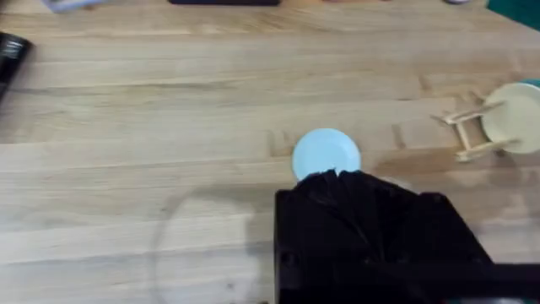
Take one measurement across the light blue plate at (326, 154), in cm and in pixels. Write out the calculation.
Real size ≈ 11.5 cm
Edges: (292, 157), (357, 146)
Size in the image = √((357 − 292)² + (157 − 146)²) = 66 px
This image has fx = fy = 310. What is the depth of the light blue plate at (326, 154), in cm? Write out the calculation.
Depth = focal length × real size / size in the image = 310 × 11.5 / 66 = 54.0 cm
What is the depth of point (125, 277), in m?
0.47
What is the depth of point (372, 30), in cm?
57.4
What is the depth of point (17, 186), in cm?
48.2
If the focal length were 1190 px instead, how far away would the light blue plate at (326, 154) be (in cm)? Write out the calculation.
Depth = focal length × real size / size in the image = 1190 × 11.5 / 66 = 207.3 cm
